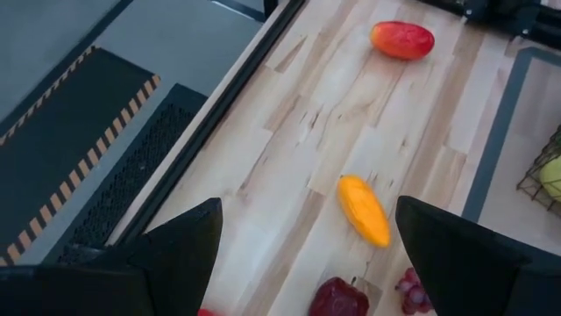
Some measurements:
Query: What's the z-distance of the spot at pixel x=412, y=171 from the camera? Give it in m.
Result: 0.472 meters.
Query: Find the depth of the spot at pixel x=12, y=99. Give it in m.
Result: 1.573 meters.
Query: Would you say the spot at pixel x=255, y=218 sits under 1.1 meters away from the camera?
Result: Yes.
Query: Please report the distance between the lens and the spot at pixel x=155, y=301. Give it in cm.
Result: 6.3 centimeters.
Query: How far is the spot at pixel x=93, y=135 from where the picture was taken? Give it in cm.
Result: 147.6 centimeters.
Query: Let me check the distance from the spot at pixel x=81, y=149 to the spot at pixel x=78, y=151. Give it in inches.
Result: 0.7 inches.
